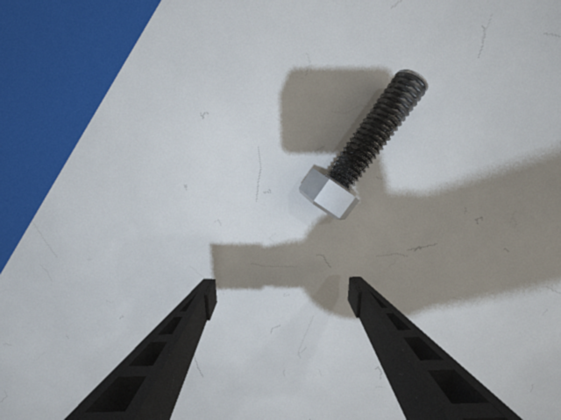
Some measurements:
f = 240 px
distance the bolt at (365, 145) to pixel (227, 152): 0.069 meters
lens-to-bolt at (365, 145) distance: 0.108 meters
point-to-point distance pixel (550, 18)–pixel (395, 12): 0.072 meters
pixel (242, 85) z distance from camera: 0.119 meters
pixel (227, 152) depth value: 0.126 meters
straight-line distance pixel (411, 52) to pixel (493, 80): 0.044 meters
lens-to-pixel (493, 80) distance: 0.117 meters
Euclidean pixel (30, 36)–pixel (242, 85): 0.104 meters
